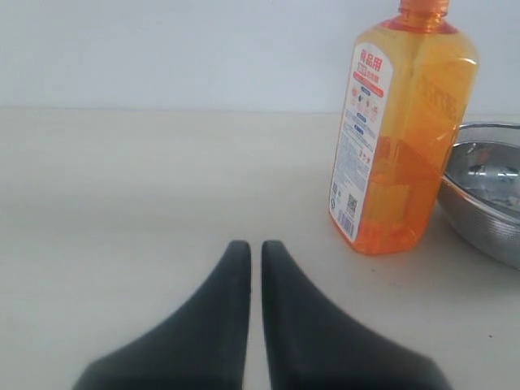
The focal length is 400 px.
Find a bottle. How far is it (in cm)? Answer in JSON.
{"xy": [414, 67], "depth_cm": 30.2}
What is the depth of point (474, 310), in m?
0.339
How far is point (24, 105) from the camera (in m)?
0.664
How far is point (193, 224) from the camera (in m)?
0.417
